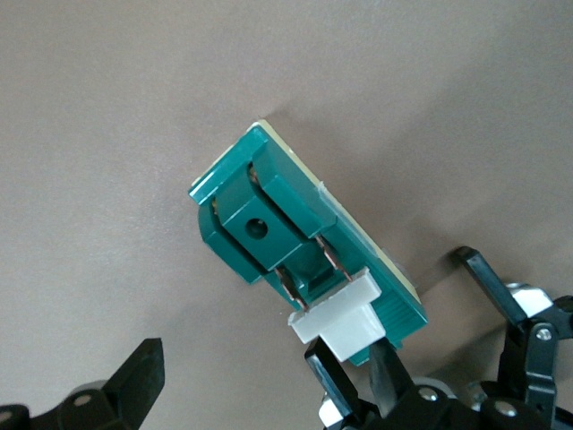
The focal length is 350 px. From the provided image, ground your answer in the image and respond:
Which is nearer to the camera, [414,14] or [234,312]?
[414,14]

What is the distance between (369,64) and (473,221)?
91 mm

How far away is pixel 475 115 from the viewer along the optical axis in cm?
15.4

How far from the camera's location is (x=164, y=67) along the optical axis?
157mm

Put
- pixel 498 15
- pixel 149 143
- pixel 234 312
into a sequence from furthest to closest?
1. pixel 234 312
2. pixel 149 143
3. pixel 498 15

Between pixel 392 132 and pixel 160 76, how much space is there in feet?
0.36

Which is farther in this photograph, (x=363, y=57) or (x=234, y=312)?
(x=234, y=312)

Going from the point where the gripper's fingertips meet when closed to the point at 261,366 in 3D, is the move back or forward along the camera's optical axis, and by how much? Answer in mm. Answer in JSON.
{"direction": "forward", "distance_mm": 49}

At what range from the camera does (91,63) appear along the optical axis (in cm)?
15.9

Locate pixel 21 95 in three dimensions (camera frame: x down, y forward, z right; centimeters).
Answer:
(-5.9, 16.6, -13.0)

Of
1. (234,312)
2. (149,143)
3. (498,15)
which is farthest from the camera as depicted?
(234,312)

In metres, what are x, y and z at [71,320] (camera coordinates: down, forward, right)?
(0.064, 0.211, -0.134)

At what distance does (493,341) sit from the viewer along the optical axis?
7.65 inches

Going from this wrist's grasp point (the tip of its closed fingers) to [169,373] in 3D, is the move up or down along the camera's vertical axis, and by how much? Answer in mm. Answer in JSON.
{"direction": "down", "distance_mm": 40}

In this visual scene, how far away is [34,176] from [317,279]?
0.514 feet

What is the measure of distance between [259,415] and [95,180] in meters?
0.18

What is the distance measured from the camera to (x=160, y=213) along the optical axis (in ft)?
0.60

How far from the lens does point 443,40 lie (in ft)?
0.48

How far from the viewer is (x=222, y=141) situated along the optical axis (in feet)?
0.55

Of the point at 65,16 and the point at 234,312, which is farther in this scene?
the point at 234,312

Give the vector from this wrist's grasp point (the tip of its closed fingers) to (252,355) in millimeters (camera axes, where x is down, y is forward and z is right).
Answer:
(24, 46, -11)

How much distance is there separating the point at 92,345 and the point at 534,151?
269mm

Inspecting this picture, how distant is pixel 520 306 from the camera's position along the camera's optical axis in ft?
0.53

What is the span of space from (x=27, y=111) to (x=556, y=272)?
10.99 inches

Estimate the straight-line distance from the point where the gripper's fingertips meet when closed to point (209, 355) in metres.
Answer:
0.07

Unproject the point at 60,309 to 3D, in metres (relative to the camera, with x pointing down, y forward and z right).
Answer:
(0.057, 0.209, -0.139)

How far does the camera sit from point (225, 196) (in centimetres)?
13.8
